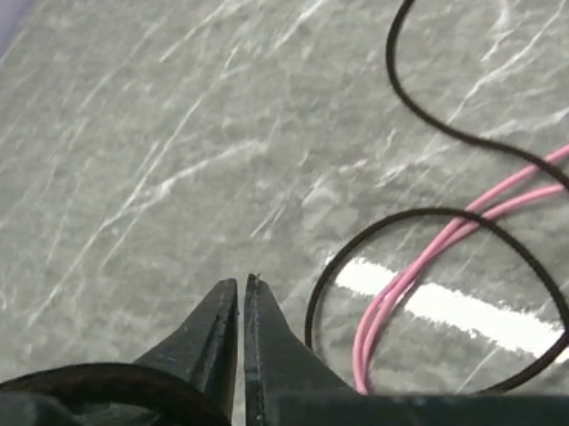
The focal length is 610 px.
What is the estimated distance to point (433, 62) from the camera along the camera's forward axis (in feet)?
1.169

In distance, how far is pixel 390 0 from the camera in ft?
1.289

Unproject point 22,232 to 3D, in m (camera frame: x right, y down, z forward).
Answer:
(-0.240, 0.018, 0.541)

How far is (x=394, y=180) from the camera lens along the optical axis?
340 mm

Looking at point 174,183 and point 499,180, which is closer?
point 499,180

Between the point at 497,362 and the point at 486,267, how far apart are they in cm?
4.6

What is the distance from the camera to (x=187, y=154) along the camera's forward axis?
1.474 ft

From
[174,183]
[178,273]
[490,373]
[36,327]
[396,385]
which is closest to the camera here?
[490,373]

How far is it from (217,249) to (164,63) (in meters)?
0.198

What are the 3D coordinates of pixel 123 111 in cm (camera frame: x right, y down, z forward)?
(-14.0, -8.9, 52.0)

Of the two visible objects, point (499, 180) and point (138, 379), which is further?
point (499, 180)

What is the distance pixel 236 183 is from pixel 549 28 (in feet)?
0.681

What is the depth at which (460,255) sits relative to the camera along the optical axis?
303mm

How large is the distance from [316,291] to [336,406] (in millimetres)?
303

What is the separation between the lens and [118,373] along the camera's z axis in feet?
0.245

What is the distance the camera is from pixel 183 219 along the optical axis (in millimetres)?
425

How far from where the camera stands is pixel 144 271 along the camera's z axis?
42.8 centimetres

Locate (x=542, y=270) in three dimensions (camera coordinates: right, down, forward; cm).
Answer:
(11.3, 2.5, 26.8)

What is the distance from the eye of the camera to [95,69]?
1.881 ft

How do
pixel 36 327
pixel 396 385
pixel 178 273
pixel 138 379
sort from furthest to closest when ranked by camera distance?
pixel 36 327
pixel 178 273
pixel 396 385
pixel 138 379

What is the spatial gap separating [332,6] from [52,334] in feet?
1.056

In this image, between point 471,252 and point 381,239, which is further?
point 381,239

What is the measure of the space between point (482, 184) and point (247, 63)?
212mm
